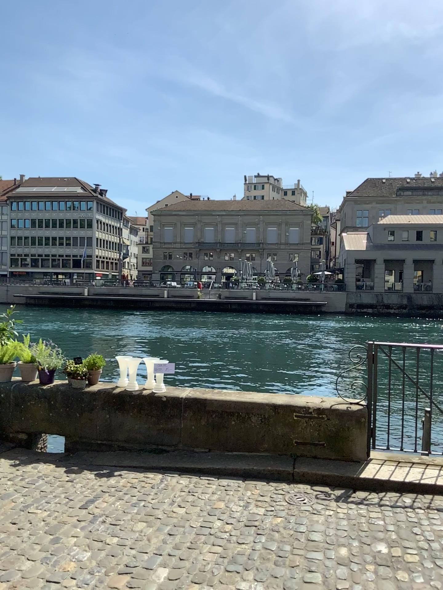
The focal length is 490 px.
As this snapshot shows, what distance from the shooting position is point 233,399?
15.1 ft

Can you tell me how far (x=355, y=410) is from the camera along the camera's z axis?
4379 millimetres

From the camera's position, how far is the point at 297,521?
3258mm

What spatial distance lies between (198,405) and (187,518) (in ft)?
4.67

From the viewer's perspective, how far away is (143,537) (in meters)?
3.04

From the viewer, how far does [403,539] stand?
9.90ft

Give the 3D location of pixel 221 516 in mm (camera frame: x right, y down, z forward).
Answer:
(-6, 1506, 3316)

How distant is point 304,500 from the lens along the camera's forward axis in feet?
11.8

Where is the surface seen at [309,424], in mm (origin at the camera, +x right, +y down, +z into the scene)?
(781, 1179, 4426)

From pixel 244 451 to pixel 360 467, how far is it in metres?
1.02

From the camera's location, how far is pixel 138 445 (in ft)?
15.5

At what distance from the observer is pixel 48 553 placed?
2797 mm

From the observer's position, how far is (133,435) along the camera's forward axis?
4738 millimetres

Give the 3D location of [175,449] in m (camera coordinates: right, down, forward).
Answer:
(-0.45, 1.48, 4.65)
